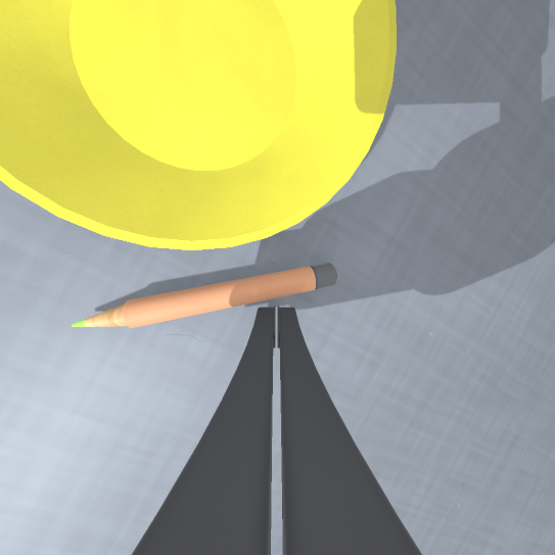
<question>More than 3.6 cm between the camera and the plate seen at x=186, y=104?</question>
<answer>yes</answer>
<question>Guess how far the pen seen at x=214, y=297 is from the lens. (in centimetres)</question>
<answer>7.7</answer>
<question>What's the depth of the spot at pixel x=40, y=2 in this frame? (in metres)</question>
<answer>0.059</answer>
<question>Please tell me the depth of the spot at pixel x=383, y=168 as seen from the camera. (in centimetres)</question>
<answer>9.6</answer>
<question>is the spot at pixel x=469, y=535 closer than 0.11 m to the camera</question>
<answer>no</answer>
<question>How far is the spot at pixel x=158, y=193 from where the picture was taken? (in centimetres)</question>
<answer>6.8</answer>
